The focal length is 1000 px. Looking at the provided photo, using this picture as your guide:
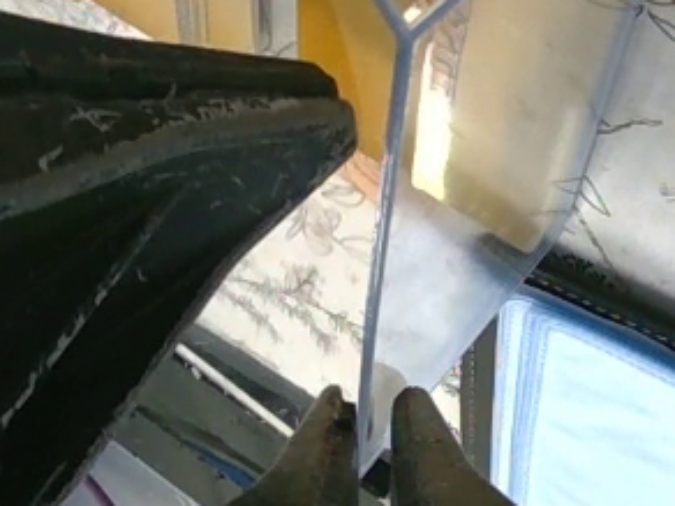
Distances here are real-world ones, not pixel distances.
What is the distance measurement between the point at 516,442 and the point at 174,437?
0.23m

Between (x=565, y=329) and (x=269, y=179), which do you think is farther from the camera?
(x=565, y=329)

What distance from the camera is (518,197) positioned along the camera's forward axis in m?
0.17

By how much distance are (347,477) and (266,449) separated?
0.25m

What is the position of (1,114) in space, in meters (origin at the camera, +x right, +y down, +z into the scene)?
(-0.036, -0.015, 0.108)

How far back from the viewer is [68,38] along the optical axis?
126mm

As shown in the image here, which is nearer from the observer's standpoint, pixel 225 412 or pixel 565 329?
pixel 565 329

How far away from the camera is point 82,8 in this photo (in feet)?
0.84

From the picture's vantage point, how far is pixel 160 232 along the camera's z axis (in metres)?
0.14

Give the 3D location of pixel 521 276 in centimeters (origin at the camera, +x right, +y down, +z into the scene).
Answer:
(3.5, 0.4, 19.0)

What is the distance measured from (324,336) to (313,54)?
11.1cm

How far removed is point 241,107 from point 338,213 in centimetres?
9.8

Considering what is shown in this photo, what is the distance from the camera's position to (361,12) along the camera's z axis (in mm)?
166

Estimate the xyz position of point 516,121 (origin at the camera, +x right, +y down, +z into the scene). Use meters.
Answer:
(0.029, -0.021, 0.162)

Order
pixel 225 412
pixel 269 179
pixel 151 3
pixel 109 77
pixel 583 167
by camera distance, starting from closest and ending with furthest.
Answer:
1. pixel 109 77
2. pixel 269 179
3. pixel 583 167
4. pixel 151 3
5. pixel 225 412

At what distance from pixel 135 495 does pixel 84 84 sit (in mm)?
446

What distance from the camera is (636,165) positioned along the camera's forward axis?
16.2 cm

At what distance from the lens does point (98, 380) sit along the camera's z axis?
0.14 meters

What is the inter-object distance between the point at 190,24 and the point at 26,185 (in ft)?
0.34

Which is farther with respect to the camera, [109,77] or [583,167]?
[583,167]

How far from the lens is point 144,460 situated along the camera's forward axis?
470 mm

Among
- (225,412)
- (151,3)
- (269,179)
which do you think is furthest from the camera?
(225,412)

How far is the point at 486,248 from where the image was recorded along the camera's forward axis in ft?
0.61
